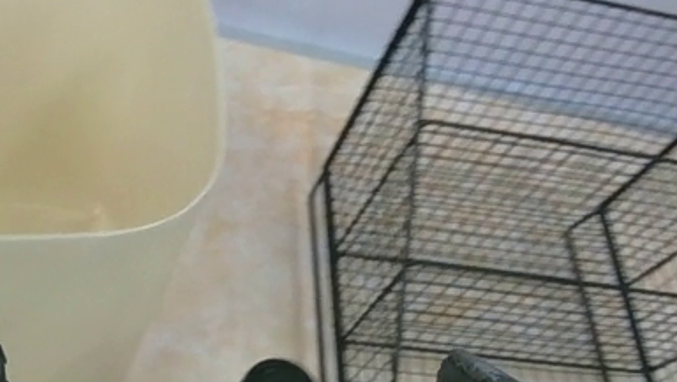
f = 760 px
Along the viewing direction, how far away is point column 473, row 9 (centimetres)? 73.5 centimetres
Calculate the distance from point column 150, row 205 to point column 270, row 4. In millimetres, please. 360 millimetres
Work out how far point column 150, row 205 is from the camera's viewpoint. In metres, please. 0.439 metres
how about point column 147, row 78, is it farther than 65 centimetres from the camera no
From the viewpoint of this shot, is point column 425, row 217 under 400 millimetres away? no
